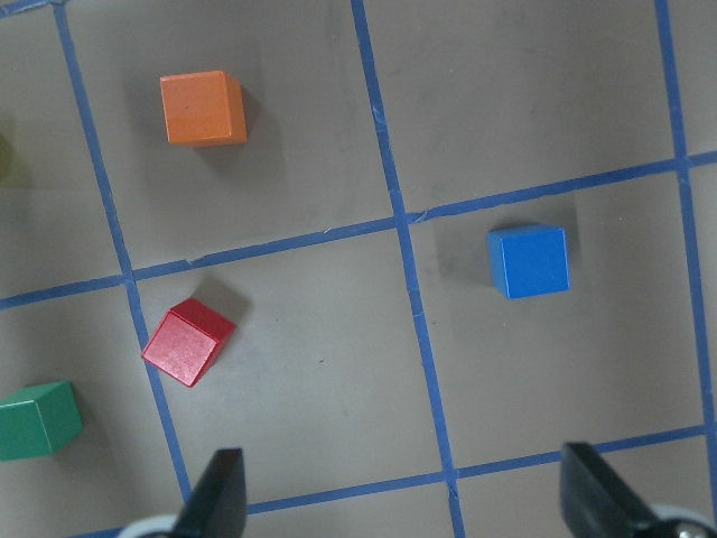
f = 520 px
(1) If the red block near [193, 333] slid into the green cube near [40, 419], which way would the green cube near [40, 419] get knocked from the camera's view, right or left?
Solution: left
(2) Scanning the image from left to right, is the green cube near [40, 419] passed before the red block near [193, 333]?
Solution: yes
